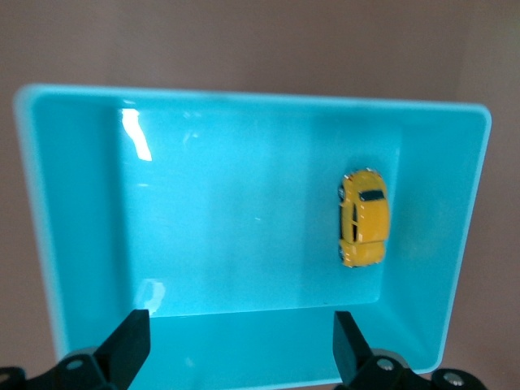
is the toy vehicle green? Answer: no, it's yellow
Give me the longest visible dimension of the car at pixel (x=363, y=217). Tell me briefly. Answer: End to end, the car at pixel (x=363, y=217) spans about 0.098 m.
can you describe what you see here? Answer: a small yellow toy car sits toward the right side of a glossy light blue plastic bin. the bin is on a plain brownish surface, and two black gripper fingers poke in from the bottom of the view.
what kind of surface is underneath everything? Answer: a plain brownish surface
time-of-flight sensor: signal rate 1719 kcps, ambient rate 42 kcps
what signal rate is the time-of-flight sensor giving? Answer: the signal rate is 1719 kcps.
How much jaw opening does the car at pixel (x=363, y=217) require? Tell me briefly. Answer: To fit around the car at pixel (x=363, y=217), the fingers should spread 0.047 m.
